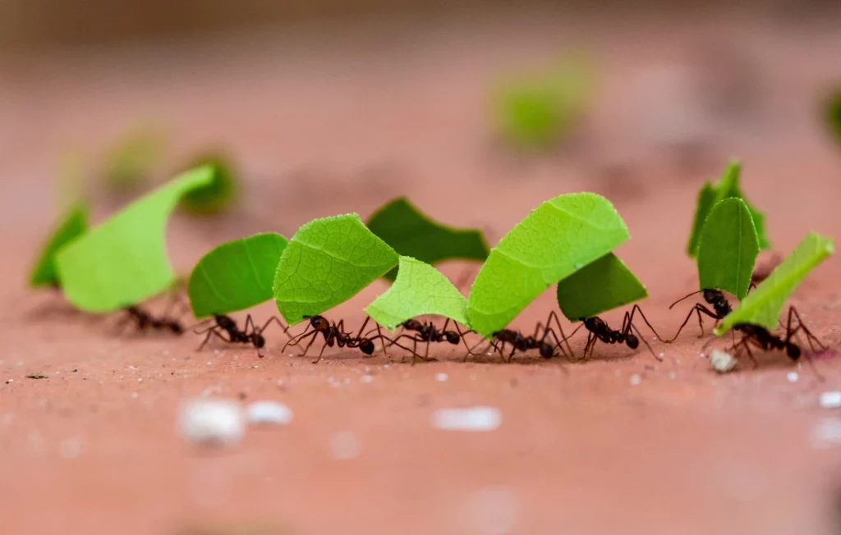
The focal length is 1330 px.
Query: Which is closer: the cut leaf piece at [125, 251], the white pebble at [211, 422]?
Result: That's the white pebble.
Query: Say how far the ant at [336, 336] is from the small leaf fragment at [541, 255]. A rough figure will do.
Result: I get 1 inch.
